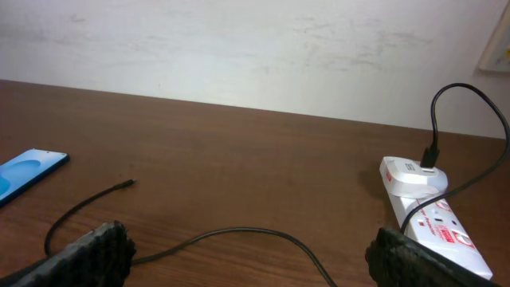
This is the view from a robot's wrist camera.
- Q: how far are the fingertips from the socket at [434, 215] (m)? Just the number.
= 0.309
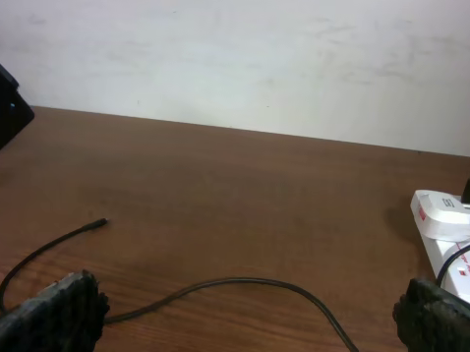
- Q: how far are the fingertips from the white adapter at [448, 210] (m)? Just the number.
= 0.307
